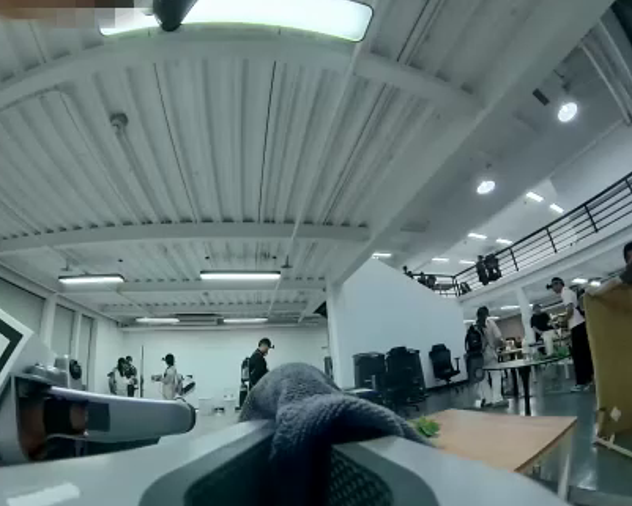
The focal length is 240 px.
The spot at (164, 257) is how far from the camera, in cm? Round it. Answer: The spot at (164, 257) sits about 329 cm away.
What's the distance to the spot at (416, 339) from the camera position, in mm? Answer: Depth: 5049 mm.
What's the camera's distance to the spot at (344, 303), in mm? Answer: The depth is 4566 mm.
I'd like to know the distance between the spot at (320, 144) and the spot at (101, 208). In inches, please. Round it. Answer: They're about 94 in apart.
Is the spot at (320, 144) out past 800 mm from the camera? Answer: yep
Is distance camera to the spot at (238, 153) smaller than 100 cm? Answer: nope
